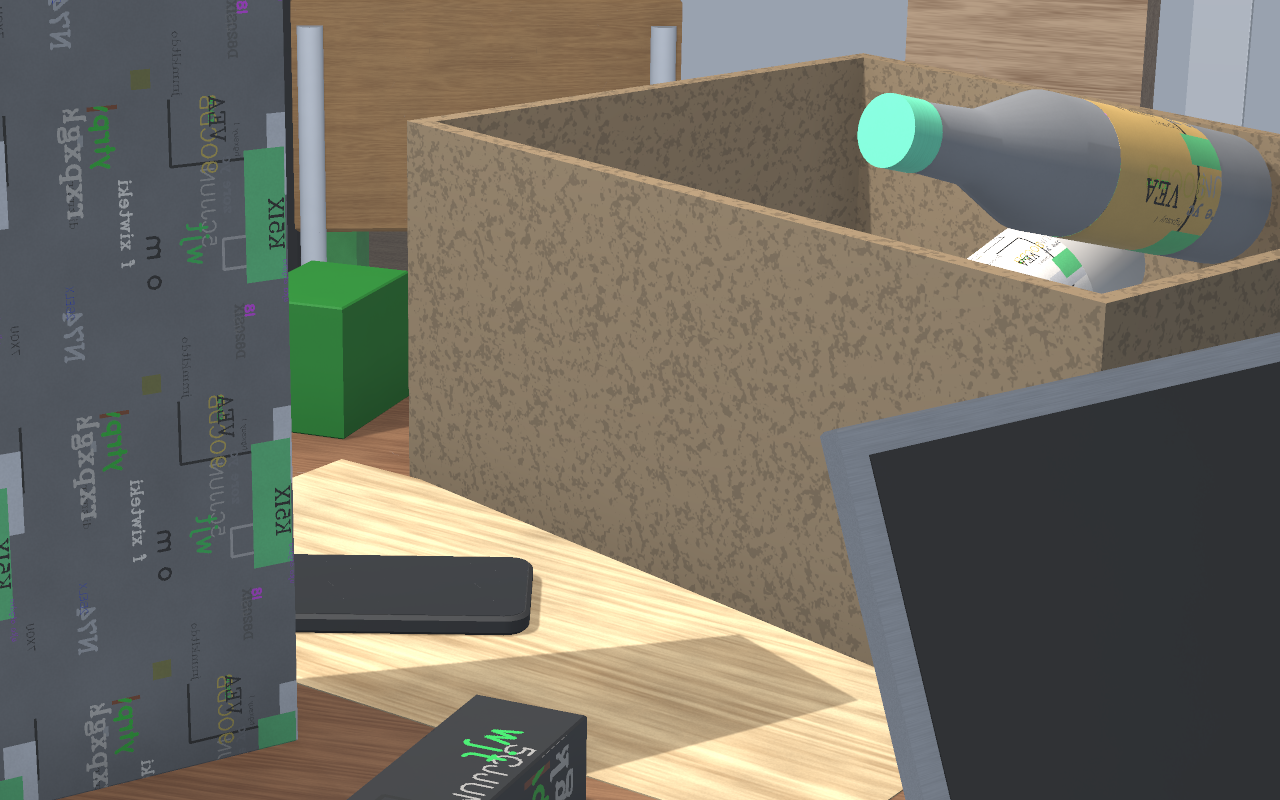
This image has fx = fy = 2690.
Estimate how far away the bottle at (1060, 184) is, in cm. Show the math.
True size ≈ 5.9 cm
Endpoints: (1050, 236), (1078, 98)
Apparent size = √((1078 - 1050)² + (236 - 98)²) = 141 px
Distance from the camera = focal length · true size / apparent size = 2690 · 5.9 / 141 = 112.6 cm
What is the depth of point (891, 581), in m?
0.741
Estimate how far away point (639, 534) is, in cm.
114.8
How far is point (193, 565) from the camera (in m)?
0.937
